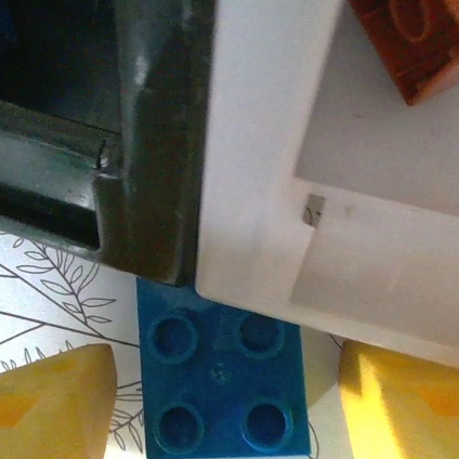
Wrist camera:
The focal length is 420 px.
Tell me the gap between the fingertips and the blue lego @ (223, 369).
approx 1.4 centimeters
